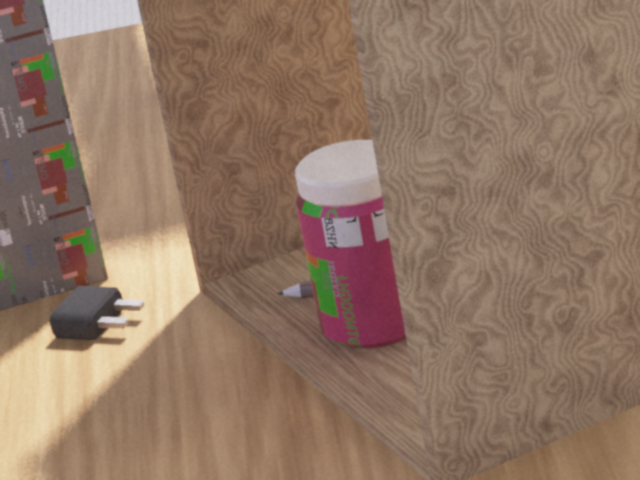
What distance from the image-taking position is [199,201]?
1.337 m

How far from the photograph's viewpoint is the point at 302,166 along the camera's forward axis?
4.030 ft

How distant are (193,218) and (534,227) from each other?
311 mm

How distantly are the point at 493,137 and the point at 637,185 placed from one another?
9.4cm

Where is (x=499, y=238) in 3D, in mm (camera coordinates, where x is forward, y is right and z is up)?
(1080, 89, 1)

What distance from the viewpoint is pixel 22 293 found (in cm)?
138.9

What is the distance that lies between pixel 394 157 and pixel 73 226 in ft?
1.300

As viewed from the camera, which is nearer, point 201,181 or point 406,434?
point 406,434

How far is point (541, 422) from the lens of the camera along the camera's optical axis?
44.48 inches

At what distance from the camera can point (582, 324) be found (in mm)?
1121

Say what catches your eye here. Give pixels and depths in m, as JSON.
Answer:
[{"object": "jar", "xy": [349, 246], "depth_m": 1.213}]

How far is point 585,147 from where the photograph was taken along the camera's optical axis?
3.564ft

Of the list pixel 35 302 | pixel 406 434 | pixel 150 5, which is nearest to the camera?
pixel 406 434

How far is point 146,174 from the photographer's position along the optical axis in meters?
1.549

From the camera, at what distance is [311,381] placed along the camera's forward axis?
1.234 meters

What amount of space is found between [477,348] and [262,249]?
11.80 inches

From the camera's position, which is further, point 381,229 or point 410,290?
point 381,229

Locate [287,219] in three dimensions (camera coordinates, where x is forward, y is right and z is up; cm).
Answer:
(137.0, -2.0, 1.3)
